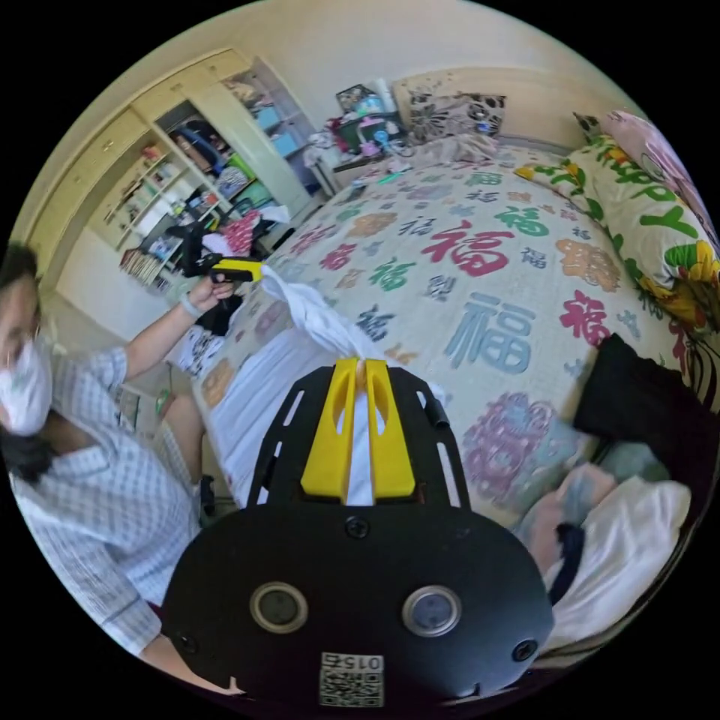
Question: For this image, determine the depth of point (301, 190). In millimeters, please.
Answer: Approximately 2067 millimeters

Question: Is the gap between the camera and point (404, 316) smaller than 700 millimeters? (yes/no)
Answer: Yes

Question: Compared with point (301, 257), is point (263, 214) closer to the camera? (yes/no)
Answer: No

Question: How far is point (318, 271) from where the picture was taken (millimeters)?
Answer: Approximately 633 millimeters

